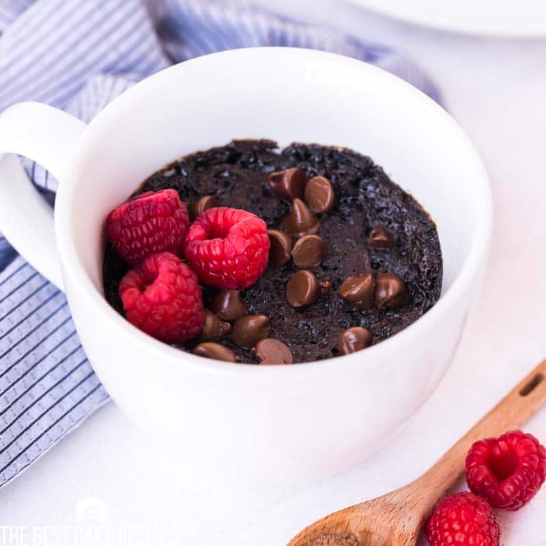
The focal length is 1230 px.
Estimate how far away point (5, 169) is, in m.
0.335
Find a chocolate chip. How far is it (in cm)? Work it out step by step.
Position in the image: (215, 351)
Edges: (195, 347), (236, 357)
Size in the image = sqrt((236 - 195)^2 + (357 - 347)^2) = 42 px
Real size: about 1.0 cm
Distance from the camera = focal length * real size / size in the image = 1230 * 1.0 / 42 = 29.3 cm
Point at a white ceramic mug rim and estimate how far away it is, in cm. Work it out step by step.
Position in the image: (270, 371)
Edges: (59, 245), (489, 238)
Size in the image = sqrt((489 - 59)^2 + (245 - 238)^2) = 430 px
Real size: about 10.3 cm
Distance from the camera = focal length * real size / size in the image = 1230 * 10.3 / 430 = 29.5 cm
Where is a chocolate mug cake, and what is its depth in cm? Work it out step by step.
Position in the image: (292, 257)
Edges: (112, 238), (439, 265)
Size in the image = sqrt((439 - 112)^2 + (265 - 238)^2) = 328 px
Real size: about 8.9 cm
Distance from the camera = focal length * real size / size in the image = 1230 * 8.9 / 328 = 33.4 cm
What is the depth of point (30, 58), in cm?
40.8
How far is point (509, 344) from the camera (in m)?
0.369
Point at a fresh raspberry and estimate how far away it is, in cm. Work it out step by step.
Position in the image: (163, 298)
Edges: (140, 265), (190, 338)
Size in the image = sqrt((190 - 140)^2 + (338 - 265)^2) = 88 px
Real size: about 2.2 cm
Distance from the camera = focal length * real size / size in the image = 1230 * 2.2 / 88 = 30.8 cm
